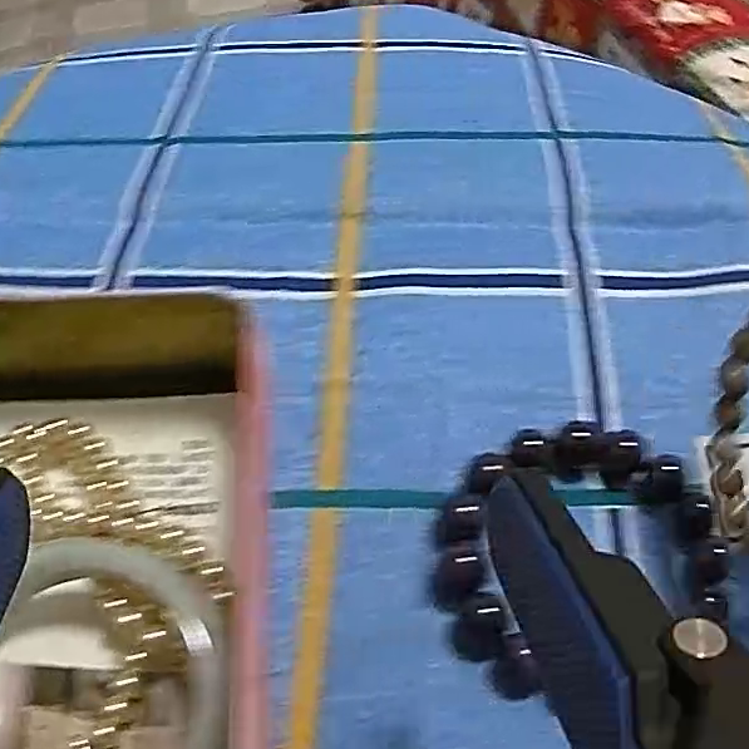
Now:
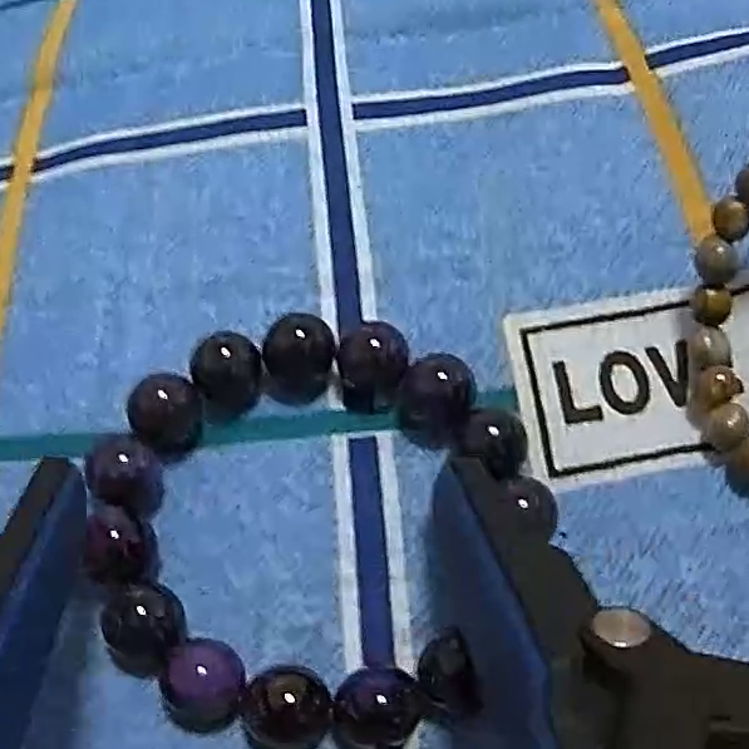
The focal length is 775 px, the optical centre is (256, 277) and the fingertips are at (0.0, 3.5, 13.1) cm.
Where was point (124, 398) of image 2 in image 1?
[461, 468]
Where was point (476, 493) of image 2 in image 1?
[685, 547]
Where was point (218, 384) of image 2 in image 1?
[525, 464]
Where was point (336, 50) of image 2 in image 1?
[583, 231]
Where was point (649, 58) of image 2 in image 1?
out of view
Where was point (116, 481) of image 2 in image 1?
[463, 524]
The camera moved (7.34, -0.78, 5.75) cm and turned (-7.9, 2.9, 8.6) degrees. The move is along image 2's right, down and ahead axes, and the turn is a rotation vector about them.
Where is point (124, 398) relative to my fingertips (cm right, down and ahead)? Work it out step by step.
In image 1: (461, 468)
Lens distortion: small
Corrected for the turn = (461, 468) rotated by (7.9, -2.9, -8.6) degrees = (433, 328)
Parallax in x = 433 - 124 = 309 px
Pixels from centre = 433 - 256 = 177 px
Depth = (focal length * move right - pixels from centre * move ahead) / parallax = (775 * 7.34 - 177 * 5.75) / 309 = (5688.5 - 1017.75) / 309 = 4670.75 / 309 = 15.1 cm
Right of the camera = (x - centre x) * depth / focal length = (124 - 256) * 15.1 / 775 = -2.6 cm
Down from the camera = (y - centre y) * depth / focal length = (398 - 277) * 15.1 / 775 = 2.4 cm
From the fingertips = (right, down, depth) - fingertips = (-2.6, 2.4, 15.1) - (0.0, 3.5, 13.1) = (-2.6, -1.1, 2.0) cm
If I closed now, would that point be between the fingertips? no
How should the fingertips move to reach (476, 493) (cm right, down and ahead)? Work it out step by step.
In image 1: (685, 547)
Lens distortion: too large to triangulate
Depth ≈ 10.5 cm
Right of the camera ≈ 3.2 cm
Down from the camera ≈ 3.1 cm
From the fingertips = (right, down, depth) - fingertips = (3.2, 3.1, 10.5) - (0.0, 3.5, 13.1) = (3.2, -0.4, -2.6) cm
If I closed now, would that point be between the fingertips? maybe
